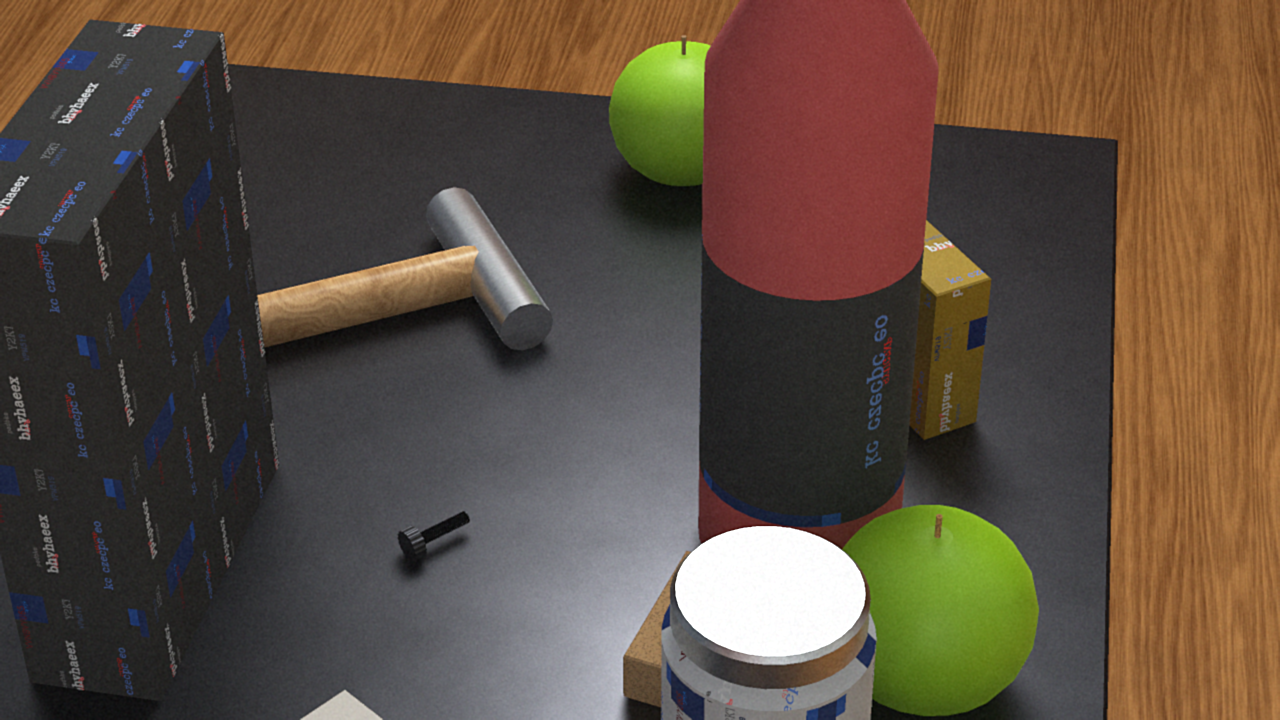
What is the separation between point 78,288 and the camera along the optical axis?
2.664 ft

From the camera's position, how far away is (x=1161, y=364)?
2117mm

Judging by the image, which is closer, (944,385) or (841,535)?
(841,535)

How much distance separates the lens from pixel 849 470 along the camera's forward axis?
0.943 metres

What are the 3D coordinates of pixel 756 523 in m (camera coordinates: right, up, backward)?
(0.048, -0.068, -0.963)

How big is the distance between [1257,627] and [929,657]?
1.040 meters

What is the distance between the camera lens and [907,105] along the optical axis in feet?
2.788

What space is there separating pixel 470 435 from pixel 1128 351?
3.894 feet

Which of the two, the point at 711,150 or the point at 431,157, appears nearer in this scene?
the point at 711,150

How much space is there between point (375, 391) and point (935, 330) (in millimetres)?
266

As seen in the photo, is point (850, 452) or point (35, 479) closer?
point (35, 479)

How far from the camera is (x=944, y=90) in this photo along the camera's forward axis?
8.220 feet

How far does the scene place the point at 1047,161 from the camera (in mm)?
1253

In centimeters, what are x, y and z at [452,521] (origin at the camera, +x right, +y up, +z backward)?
(-8.1, -7.0, -100.7)

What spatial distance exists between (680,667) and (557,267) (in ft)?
1.455

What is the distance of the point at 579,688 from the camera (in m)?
0.940

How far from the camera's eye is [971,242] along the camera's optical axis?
1.192 meters

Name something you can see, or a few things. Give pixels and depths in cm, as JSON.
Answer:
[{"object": "bolt", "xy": [419, 540], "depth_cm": 99.4}]
